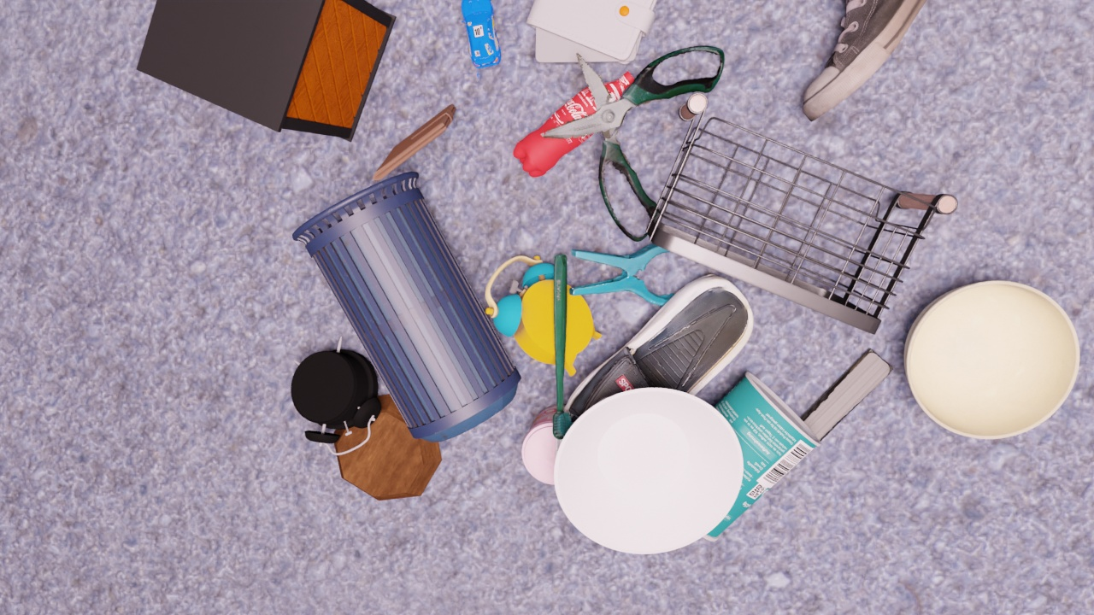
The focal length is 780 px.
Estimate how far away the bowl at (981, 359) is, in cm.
76.2
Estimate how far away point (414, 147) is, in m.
0.775
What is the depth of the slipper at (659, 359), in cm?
77.6
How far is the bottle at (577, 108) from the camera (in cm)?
79.3
